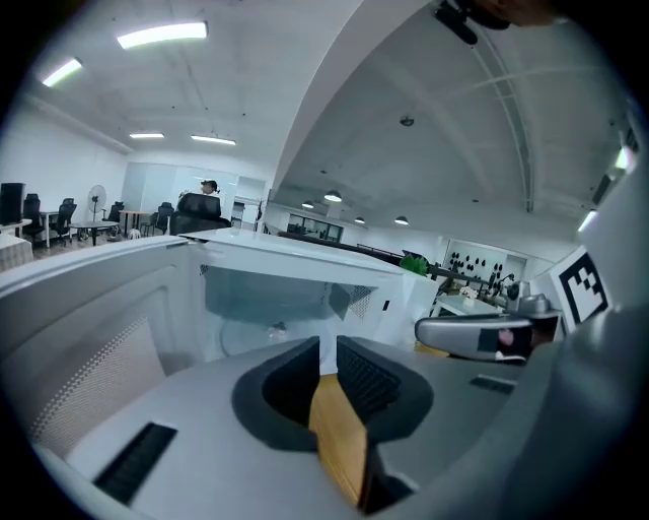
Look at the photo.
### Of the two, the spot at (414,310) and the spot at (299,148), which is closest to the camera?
The spot at (414,310) is nearer.

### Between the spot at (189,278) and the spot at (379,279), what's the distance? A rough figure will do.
Around 268 mm.

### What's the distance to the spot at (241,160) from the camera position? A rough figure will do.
I'd estimate 3457 mm.

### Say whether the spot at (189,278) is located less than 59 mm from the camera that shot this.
No.

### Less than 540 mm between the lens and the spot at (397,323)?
Yes.

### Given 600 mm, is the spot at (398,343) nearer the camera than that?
Yes.

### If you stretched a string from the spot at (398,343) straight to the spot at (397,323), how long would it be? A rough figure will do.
approx 47 mm

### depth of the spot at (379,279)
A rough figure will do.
247 mm or so.

